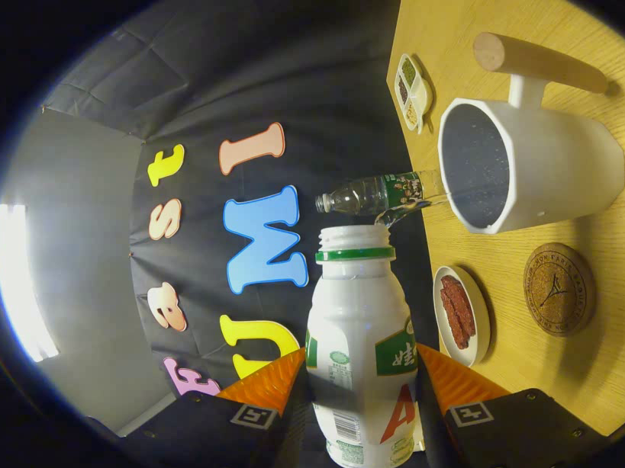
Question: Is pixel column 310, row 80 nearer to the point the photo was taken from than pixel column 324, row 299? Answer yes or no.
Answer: no

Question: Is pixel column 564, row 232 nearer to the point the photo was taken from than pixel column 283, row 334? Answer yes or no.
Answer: yes

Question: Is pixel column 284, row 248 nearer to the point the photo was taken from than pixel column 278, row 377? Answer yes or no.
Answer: no

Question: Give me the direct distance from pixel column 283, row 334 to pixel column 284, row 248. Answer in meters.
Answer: 0.328 m

